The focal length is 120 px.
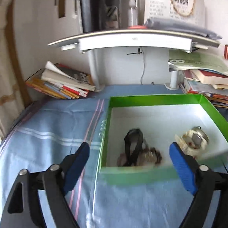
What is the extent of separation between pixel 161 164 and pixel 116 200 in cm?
11.6

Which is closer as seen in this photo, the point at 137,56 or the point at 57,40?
the point at 57,40

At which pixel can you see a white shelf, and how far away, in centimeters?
(134, 41), 21.2 centimeters

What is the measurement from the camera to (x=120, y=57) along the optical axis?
19.71 inches

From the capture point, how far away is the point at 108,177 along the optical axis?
0.550ft

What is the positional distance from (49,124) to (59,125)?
4.3cm

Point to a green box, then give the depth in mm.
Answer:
(154,100), 309 mm

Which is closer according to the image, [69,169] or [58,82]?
[69,169]

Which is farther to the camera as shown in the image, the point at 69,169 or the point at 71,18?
the point at 71,18

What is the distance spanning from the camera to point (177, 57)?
0.987 feet

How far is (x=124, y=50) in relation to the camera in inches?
18.82

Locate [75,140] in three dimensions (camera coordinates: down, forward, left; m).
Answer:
(0.069, 0.301, 0.102)

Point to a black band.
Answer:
(134, 143)

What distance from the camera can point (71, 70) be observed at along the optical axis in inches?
19.71

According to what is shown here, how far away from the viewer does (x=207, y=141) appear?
7.89 inches

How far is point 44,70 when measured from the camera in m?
0.385

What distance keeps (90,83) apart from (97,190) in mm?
401

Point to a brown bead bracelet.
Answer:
[149,155]

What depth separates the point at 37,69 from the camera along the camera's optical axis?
50.5cm

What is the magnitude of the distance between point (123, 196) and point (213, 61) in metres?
0.439

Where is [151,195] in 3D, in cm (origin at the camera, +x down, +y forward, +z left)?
(14.7, 17.3, -6.2)
